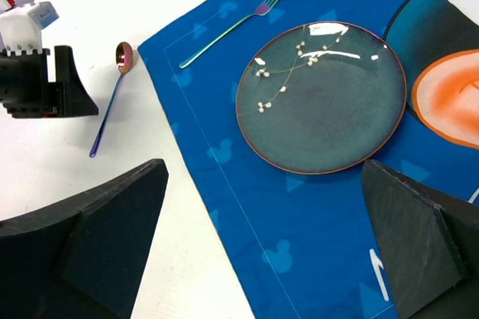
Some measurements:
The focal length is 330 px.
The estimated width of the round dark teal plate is 8 inches.
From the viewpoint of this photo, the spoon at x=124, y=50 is 22 inches away.
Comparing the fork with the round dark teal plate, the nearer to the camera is the round dark teal plate.
